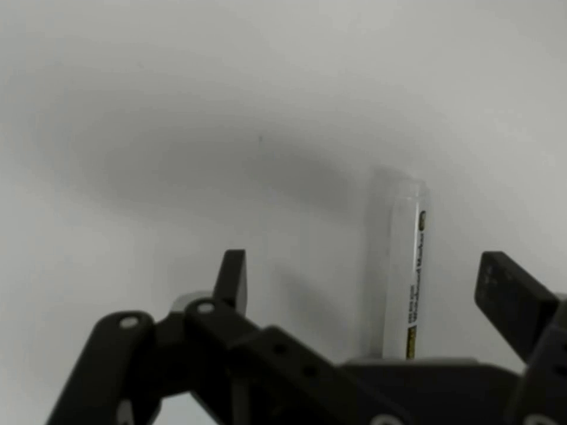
[request] What distance is the marker at (403, 277) from the camera at? Use a full sentence.
[reply] The marker at (403, 277) is at a depth of 20.0 centimeters.
[request] Estimate the camera's range to the desk at (20, 248). Use a full sentence.
[reply] From the lens, the desk at (20, 248) is about 21.2 centimeters away.
[request] How far apart are the marker at (403, 277) and the desk at (20, 248) in real space, point to point? Use a full sentence.
[reply] The distance from the marker at (403, 277) to the desk at (20, 248) is 18.5 centimeters.
[request] Depth-wise, pixel (276, 368) or pixel (135, 120): which comes first? Use a full sentence.
[reply] For pixel (276, 368) versus pixel (135, 120), closer to the camera is pixel (276, 368).
[request] Report the depth value at pixel (359, 119). Use a full sentence.
[reply] Relative to the camera, pixel (359, 119) sits at a depth of 19.4 centimeters.
[request] distance from pixel (276, 368) to pixel (279, 235)? Use a full sentence.
[reply] distance from pixel (276, 368) to pixel (279, 235) is roughly 12.3 centimeters
